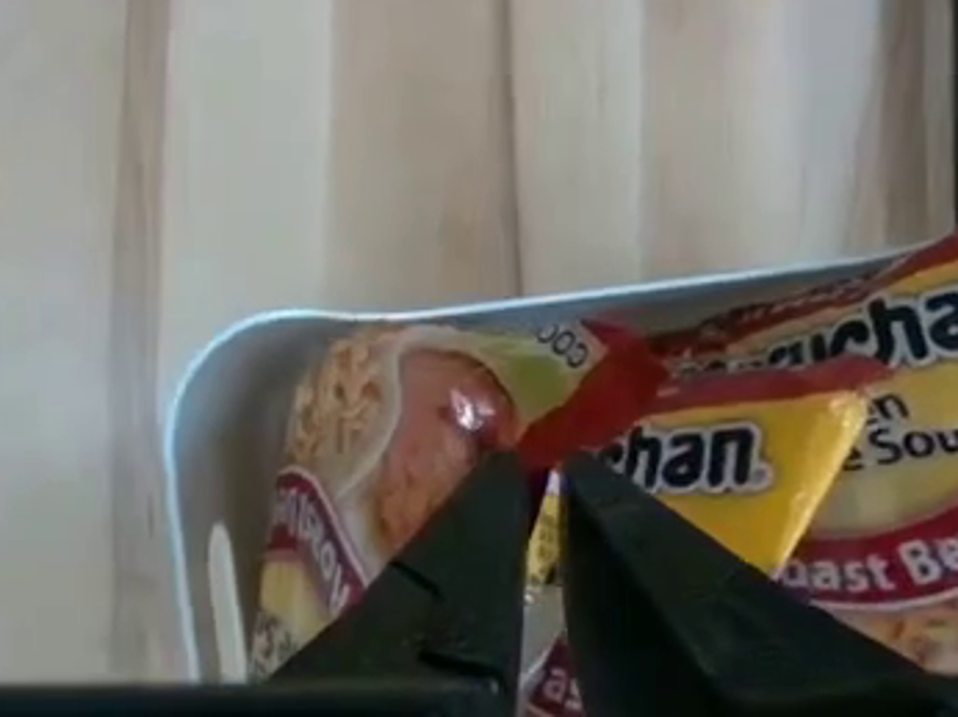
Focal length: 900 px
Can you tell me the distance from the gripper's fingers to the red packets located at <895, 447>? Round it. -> Straight-line range from the fingertips to the red packets located at <895, 447>: 10 cm.
